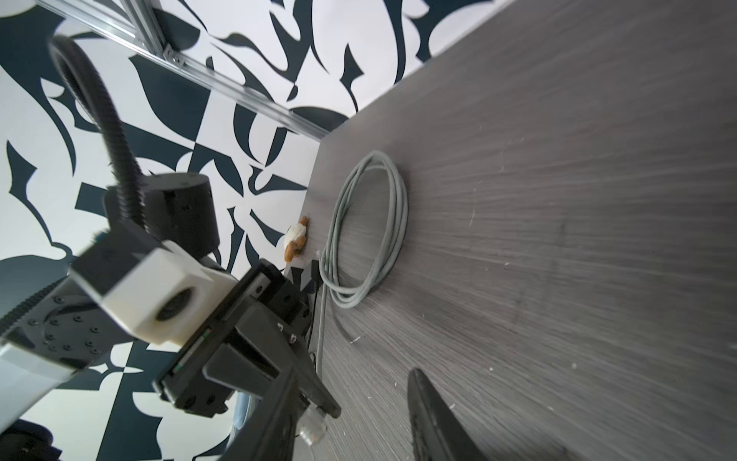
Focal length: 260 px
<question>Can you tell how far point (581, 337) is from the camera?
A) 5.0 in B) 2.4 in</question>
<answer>A</answer>
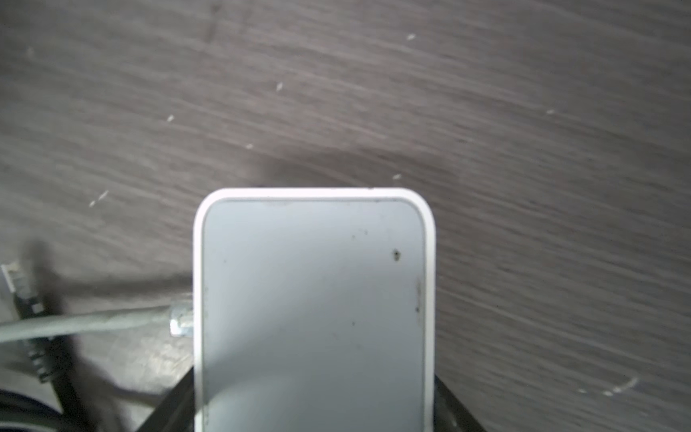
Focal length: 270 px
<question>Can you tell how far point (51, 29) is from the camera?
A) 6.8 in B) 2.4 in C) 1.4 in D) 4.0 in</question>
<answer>D</answer>
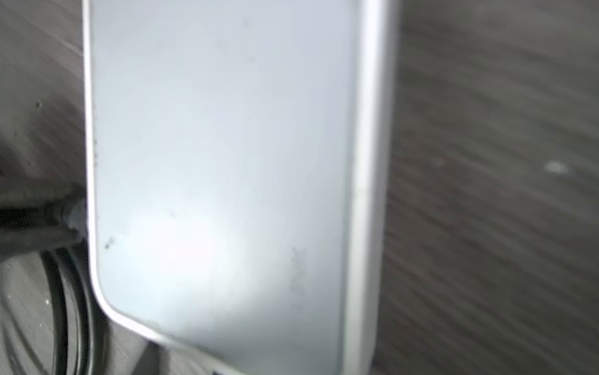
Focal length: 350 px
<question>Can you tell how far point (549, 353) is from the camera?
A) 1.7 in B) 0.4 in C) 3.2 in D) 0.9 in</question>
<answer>C</answer>
